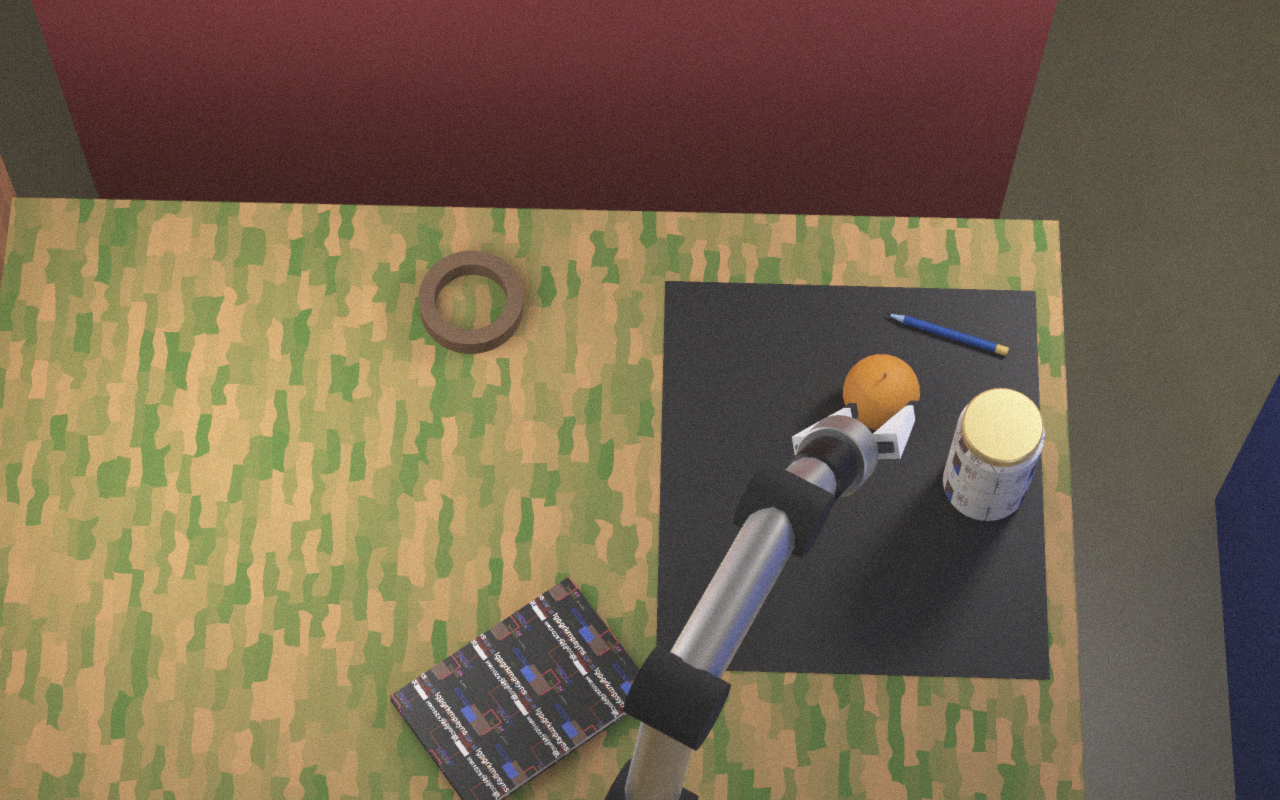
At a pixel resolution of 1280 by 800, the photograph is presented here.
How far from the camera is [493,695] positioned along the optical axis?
9.064 ft

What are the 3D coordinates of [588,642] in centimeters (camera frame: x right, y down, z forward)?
(-5.1, 24.0, 278.6)

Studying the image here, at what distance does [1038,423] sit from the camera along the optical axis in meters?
2.741

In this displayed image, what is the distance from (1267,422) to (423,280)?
111.0 cm

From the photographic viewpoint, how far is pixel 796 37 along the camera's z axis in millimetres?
3204

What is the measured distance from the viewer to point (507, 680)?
109.03 inches

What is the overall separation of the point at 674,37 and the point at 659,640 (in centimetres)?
76.8

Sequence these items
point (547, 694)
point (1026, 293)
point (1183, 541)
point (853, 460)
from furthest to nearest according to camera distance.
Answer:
point (1183, 541)
point (1026, 293)
point (547, 694)
point (853, 460)

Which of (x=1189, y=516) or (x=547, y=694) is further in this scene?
(x=1189, y=516)

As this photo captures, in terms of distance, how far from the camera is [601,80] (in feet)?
10.821

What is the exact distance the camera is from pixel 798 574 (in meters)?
2.834

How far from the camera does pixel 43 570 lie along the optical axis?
2828mm

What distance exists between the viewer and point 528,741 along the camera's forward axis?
9.002ft

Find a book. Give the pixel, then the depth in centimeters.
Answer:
(520, 695), 276.3 centimeters

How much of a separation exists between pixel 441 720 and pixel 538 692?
98mm

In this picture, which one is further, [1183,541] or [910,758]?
[1183,541]

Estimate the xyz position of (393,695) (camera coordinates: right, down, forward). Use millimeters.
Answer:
(-241, 289, 2762)

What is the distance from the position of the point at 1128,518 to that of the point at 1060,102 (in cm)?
63.3
